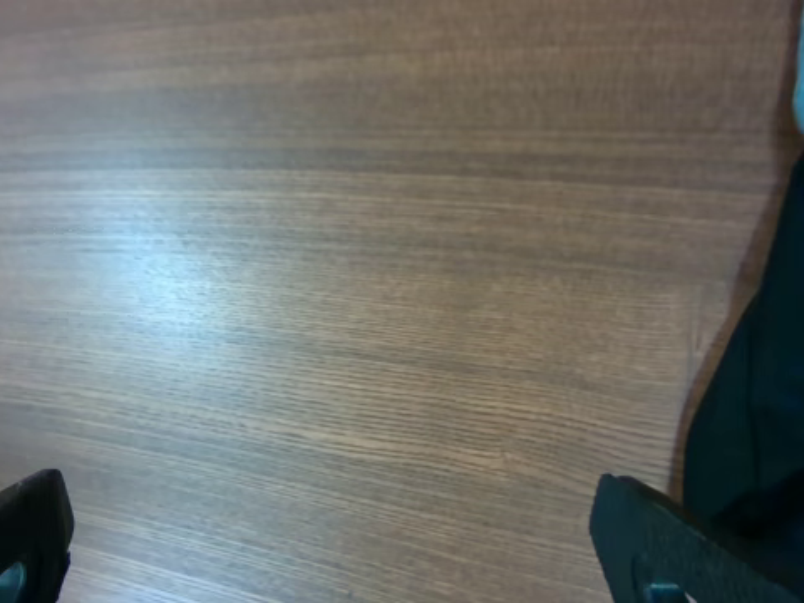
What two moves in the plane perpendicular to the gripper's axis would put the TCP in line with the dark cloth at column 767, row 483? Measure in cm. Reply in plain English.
To center the dark cloth at column 767, row 483 on the tool axis, the gripper moves 17.3 cm right and 8.9 cm down.
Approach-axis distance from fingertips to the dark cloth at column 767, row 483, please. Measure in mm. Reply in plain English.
The approach-axis offset between the TCP and the dark cloth at column 767, row 483 is 99 mm.
